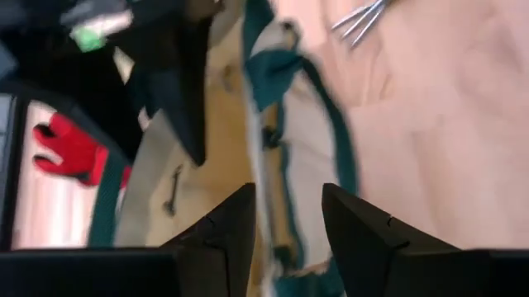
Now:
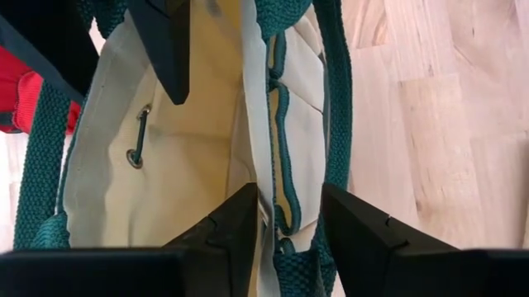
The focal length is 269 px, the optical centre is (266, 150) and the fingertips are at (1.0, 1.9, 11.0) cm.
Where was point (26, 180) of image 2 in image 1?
[93, 224]
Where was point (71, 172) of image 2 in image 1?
[122, 219]
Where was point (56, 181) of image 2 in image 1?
[112, 228]
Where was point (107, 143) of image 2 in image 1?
[147, 196]
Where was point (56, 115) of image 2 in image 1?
[115, 177]
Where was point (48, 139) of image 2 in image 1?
[109, 193]
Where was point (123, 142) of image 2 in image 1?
[160, 195]
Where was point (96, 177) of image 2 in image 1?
[139, 223]
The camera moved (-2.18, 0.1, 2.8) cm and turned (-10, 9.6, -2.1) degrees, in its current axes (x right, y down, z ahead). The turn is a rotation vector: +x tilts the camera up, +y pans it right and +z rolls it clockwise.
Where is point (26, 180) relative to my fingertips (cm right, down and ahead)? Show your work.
Match in image 1: (93, 224)
Lens distortion: small
With the camera's turn undone = (93, 224) rotated by (10, -9.6, 2.1) degrees = (26, 174)
Parallax in y = 174 - 180 = -6 px, too small to triangulate
Depth by eye: about 9.8 cm
Right of the camera = (x - centre x) * depth / focal length = (26 - 266) * 9.8 / 269 = -8.7 cm
Down from the camera = (y - centre y) * depth / focal length = (180 - 150) * 9.8 / 269 = 1.1 cm
From the fingertips = (right, down, depth) - fingertips = (-8.7, 1.1, 9.8) - (1.0, 1.9, 11.0) = (-9.7, -0.8, -1.2) cm
Between the fingers? no
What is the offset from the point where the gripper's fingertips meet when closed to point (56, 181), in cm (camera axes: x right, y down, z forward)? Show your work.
Match in image 1: (112, 228)
Lens distortion: small
With the camera's turn undone = (112, 228) rotated by (10, -9.6, 2.1) degrees = (50, 178)
Parallax in x = 50 - 56 = -6 px, too small to triangulate
Depth by eye: about 10.0 cm
Right of the camera = (x - centre x) * depth / focal length = (56 - 266) * 10.0 / 269 = -7.8 cm
Down from the camera = (y - centre y) * depth / focal length = (181 - 150) * 10.0 / 269 = 1.2 cm
From the fingertips = (right, down, depth) - fingertips = (-7.8, 1.2, 10.0) - (1.0, 1.9, 11.0) = (-8.8, -0.7, -1.0) cm
Between the fingers? no
